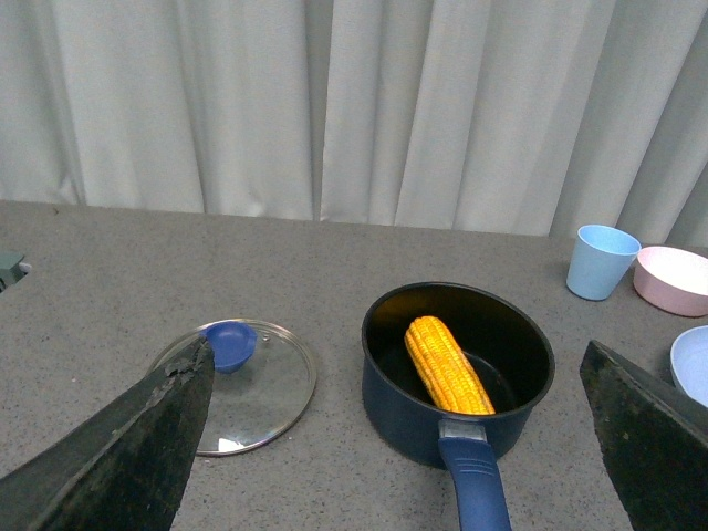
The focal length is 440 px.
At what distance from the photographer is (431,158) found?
2.170 ft

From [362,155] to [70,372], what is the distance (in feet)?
1.525

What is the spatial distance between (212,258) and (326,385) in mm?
284

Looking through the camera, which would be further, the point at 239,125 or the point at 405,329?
the point at 239,125

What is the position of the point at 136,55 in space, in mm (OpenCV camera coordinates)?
(-300, -300, 604)

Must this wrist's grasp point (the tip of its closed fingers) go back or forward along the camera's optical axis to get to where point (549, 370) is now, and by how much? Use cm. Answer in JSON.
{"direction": "forward", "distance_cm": 26.8}

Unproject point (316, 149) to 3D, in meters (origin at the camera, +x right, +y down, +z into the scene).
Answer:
(-0.057, -0.191, 0.686)

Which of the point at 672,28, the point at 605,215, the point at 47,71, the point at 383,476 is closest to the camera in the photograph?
the point at 383,476

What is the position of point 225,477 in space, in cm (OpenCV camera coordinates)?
(-10.4, 16.6, 35.6)

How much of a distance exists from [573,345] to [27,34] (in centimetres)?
83.3

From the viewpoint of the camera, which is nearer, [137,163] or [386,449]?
[386,449]

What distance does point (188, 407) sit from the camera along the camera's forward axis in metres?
0.085

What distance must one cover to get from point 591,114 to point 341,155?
382 mm

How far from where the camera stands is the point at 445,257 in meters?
0.671

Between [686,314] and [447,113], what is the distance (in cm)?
41.8

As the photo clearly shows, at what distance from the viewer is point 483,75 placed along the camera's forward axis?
61.6 centimetres

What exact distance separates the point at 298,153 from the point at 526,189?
1.187 ft

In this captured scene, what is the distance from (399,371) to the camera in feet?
1.503

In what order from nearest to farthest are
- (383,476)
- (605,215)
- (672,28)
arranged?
(383,476) < (672,28) < (605,215)

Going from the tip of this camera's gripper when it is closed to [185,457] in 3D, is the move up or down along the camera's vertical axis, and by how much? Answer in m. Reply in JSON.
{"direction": "down", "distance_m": 0.018}

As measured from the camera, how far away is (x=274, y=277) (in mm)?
596

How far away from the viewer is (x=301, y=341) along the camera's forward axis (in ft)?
1.603

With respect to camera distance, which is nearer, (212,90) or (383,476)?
(383,476)

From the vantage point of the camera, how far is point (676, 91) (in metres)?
0.634

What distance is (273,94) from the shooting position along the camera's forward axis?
2.047 feet

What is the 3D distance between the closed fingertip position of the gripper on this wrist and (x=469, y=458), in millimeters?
227

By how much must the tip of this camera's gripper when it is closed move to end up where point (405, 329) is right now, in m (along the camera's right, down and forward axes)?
(0.044, 0.040, 0.363)
